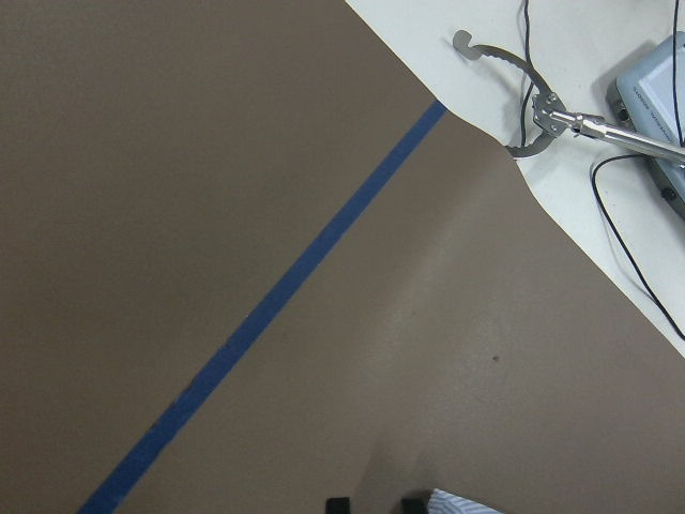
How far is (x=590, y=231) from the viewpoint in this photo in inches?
20.79

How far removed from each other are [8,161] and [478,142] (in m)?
0.266

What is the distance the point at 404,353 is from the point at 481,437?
0.064m

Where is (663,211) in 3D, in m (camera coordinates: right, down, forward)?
(0.384, -0.058, 0.596)

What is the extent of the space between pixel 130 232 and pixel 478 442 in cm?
20.7

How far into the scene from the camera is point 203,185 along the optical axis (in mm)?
242

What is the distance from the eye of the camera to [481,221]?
316mm

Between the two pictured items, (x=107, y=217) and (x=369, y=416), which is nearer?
(x=107, y=217)

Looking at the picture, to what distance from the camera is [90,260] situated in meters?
0.211

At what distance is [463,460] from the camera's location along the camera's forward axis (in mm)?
262

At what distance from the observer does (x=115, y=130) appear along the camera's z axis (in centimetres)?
23.1

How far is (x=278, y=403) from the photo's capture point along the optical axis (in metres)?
0.228

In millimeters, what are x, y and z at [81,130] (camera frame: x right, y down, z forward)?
(-118, -59, 225)

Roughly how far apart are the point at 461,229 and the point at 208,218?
154mm

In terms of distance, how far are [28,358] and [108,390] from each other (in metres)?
0.032

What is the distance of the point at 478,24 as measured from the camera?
0.538 metres

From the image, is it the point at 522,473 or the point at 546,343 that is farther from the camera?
the point at 546,343

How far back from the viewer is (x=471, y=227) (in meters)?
0.311

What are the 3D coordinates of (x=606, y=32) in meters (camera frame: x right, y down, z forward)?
(0.345, -0.298, 0.650)

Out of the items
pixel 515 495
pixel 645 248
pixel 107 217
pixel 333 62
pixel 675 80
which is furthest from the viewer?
pixel 675 80

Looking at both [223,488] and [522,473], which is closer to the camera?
[223,488]

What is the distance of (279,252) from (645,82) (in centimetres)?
55.9

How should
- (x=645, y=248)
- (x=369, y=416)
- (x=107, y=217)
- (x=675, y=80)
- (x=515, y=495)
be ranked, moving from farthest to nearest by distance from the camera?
(x=675, y=80) → (x=645, y=248) → (x=515, y=495) → (x=369, y=416) → (x=107, y=217)
